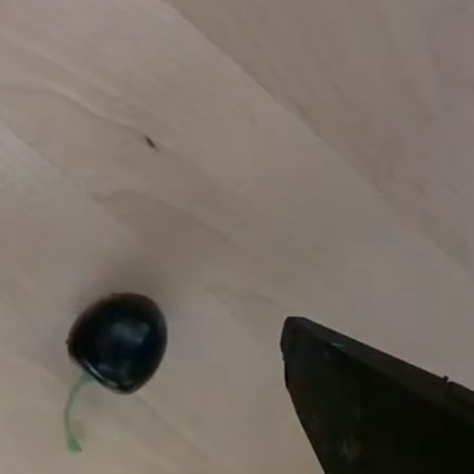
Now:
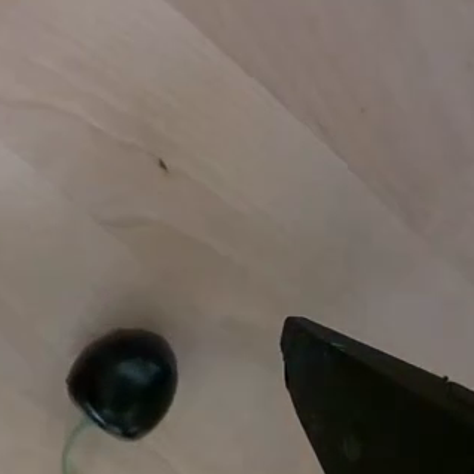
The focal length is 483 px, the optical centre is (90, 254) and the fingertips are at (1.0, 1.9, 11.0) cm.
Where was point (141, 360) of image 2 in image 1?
[133, 320]
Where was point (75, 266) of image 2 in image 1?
[72, 238]
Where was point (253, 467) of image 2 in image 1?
[238, 415]
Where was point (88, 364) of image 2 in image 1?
[85, 326]
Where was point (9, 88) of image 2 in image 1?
[8, 75]
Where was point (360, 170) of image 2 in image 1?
[336, 145]
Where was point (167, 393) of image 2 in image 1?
[157, 350]
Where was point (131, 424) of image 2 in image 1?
[126, 378]
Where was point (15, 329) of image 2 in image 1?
[19, 298]
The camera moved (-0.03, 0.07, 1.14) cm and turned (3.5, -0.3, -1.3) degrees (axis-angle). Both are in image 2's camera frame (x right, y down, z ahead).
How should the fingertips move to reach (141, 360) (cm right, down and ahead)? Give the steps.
Same point in image 1: (133, 320)
Lens distortion: small
Without the rotation = (133, 320) rotated by (-3.5, 0.3, 1.3) degrees = (134, 351)
Disparity in y = 351 − 360 = -9 px, too small to triangulate
Depth by eye ≈ 10.6 cm
Right of the camera = (x − centre x) × depth / focal length = (141 − 90) × 10.6 / 483 = 1.1 cm
Down from the camera = (y − centre y) × depth / focal length = (360 − 254) × 10.6 / 483 = 2.3 cm
From the fingertips = (right, down, depth) − fingertips = (1.1, 2.3, 10.6) − (1.0, 1.9, 11.0) = (0.1, 0.4, -0.4) cm
Between the fingers? yes
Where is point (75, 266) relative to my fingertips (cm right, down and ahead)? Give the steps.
Same point in image 1: (72, 238)
Lens distortion: small
Without the rotation = (72, 238) rotated by (-3.5, 0.3, 1.3) degrees = (75, 267)
Disparity in y = 267 − 266 = 1 px, too small to triangulate
Depth by eye ≈ 11.7 cm
Right of the camera = (x − centre x) × depth / focal length = (75 − 90) × 11.7 / 483 = -0.4 cm
Down from the camera = (y − centre y) × depth / focal length = (266 − 254) × 11.7 / 483 = 0.3 cm
From the fingertips = (right, down, depth) − fingertips = (-0.4, 0.3, 11.7) − (1.0, 1.9, 11.0) = (-1.4, -1.6, 0.7) cm
Between the fingers? maybe
